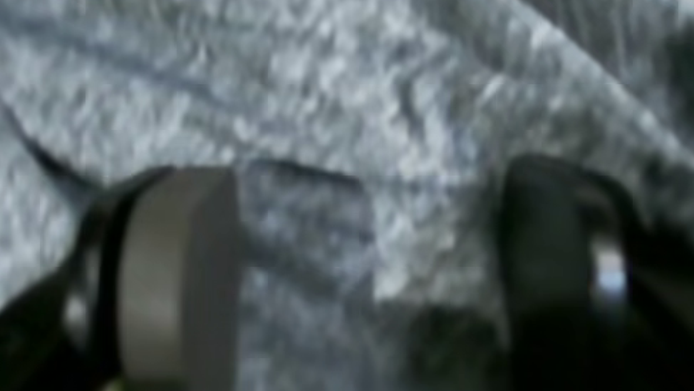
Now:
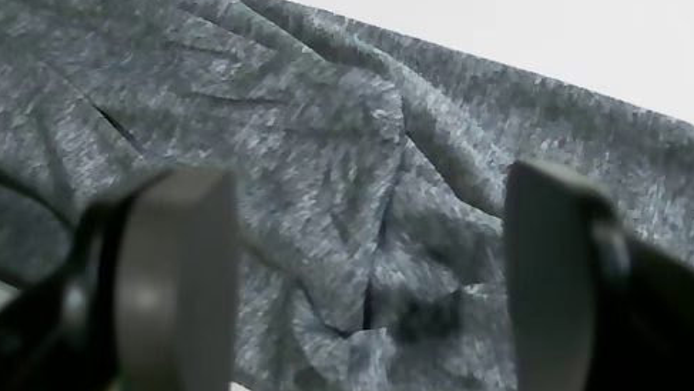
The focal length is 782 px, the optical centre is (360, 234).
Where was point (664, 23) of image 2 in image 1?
out of view
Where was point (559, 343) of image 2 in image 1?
on the gripper
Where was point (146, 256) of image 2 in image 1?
on the gripper
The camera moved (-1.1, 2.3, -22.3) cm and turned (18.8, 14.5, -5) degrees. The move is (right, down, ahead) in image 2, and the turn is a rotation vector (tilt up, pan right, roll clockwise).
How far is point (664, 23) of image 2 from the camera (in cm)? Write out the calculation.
In image 1: out of view, so can't triangulate
Depth ≈ 30.8 cm
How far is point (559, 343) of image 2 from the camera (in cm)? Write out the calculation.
In image 1: it moves with the camera, so can't triangulate
Depth ≈ 9.3 cm
